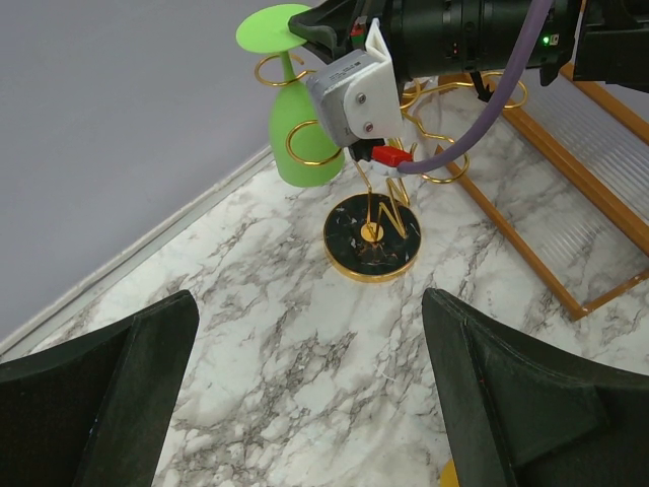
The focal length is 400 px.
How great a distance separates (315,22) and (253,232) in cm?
38.9

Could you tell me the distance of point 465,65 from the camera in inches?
10.54

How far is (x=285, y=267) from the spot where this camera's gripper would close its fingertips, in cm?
47.9

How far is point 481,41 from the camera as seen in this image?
25.1cm

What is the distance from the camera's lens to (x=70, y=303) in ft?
2.004

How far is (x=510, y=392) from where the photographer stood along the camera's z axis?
0.080 meters

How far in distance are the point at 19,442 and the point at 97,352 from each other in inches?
0.97

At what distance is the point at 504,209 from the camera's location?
66.2 cm

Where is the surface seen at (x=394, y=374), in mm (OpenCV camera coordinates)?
(91, 172, 541)

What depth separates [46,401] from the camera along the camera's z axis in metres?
0.069

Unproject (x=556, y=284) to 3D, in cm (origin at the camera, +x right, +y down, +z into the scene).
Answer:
(32.9, 5.1, 56.8)

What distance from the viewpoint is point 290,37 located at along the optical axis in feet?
1.107

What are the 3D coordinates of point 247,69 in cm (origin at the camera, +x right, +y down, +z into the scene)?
(-12.4, -27.7, 61.0)

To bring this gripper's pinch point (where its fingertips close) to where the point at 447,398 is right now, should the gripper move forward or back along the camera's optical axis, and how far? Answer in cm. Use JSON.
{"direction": "back", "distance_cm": 2.8}

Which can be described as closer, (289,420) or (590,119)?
(289,420)

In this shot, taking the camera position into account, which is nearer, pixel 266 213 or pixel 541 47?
pixel 541 47

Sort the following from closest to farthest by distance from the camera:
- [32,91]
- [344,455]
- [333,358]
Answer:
[32,91]
[344,455]
[333,358]

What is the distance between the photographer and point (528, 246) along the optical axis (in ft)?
2.063

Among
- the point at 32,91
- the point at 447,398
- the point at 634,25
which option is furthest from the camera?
the point at 32,91

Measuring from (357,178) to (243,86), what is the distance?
24.0 cm

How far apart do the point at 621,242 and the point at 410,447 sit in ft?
1.518

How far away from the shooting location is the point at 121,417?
93 millimetres

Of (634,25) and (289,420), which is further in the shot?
(289,420)

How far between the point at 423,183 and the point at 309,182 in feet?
1.003

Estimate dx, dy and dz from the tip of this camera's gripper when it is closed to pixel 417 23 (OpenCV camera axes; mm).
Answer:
(65, -165, 107)

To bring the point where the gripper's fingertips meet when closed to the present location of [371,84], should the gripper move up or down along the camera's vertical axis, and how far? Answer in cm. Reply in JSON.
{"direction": "up", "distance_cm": 10.9}

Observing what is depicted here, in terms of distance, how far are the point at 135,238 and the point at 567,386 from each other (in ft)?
2.284
